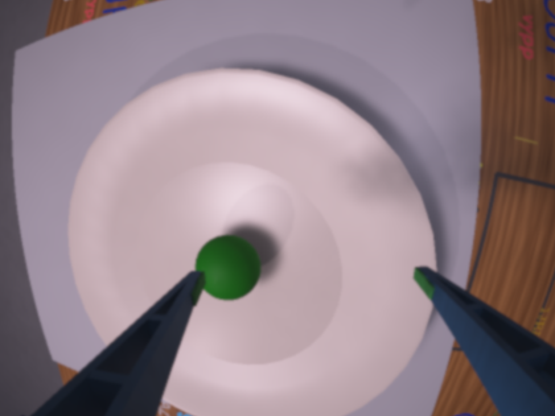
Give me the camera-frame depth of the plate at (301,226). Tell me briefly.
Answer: 20.3 cm from the camera.
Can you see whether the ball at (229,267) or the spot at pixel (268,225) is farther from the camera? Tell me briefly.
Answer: the spot at pixel (268,225)
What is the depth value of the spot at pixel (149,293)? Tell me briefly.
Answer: The camera is 23.8 cm from the spot at pixel (149,293).
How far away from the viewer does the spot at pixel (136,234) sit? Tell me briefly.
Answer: 23.0 cm.
